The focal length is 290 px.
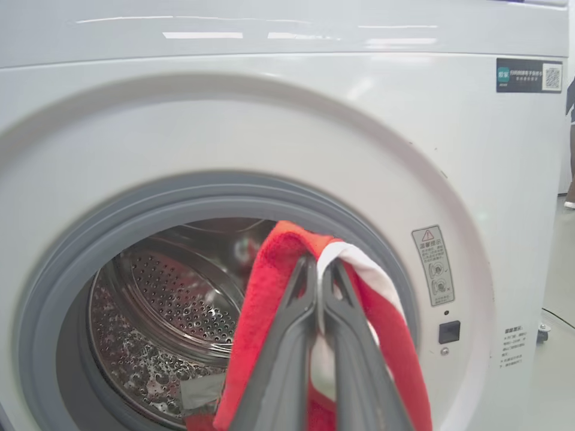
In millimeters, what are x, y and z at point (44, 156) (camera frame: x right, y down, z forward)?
(-147, -36, 185)

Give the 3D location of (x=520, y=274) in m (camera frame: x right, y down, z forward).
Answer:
(0.203, 0.052, 0.236)

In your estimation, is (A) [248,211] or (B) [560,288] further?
(B) [560,288]

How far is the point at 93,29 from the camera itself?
0.16 meters

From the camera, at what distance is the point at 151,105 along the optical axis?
183mm

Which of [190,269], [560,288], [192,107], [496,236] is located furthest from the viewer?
[560,288]

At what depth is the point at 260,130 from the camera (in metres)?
0.20

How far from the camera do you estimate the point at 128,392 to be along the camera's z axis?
32.4 centimetres

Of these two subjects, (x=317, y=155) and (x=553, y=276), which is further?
(x=553, y=276)

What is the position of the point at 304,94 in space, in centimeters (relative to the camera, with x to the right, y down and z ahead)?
(1.1, -7.6, 18.4)

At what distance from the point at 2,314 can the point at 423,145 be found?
0.31 metres

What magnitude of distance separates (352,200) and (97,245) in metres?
0.18

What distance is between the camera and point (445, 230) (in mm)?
233

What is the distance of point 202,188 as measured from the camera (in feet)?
0.66

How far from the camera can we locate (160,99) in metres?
0.18

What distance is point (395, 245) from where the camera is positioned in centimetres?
23.1

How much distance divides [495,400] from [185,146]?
35.8cm

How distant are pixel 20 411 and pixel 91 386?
0.05m

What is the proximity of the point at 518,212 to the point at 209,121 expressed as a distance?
247 millimetres

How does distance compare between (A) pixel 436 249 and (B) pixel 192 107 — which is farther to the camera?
(A) pixel 436 249

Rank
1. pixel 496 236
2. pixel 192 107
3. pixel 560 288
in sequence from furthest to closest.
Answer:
pixel 560 288 → pixel 496 236 → pixel 192 107

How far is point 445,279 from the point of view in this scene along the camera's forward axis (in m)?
0.25

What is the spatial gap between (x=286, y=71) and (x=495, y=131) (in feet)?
0.52
